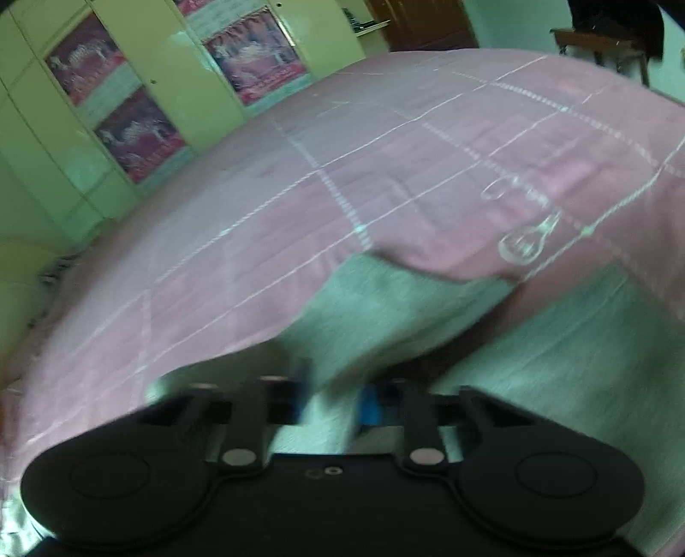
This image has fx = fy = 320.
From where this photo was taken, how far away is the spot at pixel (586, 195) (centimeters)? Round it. 19 centimeters
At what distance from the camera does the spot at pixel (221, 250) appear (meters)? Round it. 0.41 meters
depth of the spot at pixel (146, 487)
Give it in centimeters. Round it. 4 centimeters
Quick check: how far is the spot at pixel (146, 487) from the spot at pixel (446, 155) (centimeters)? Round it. 36 centimeters
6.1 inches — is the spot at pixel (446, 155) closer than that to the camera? no
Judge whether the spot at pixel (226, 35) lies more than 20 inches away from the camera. yes
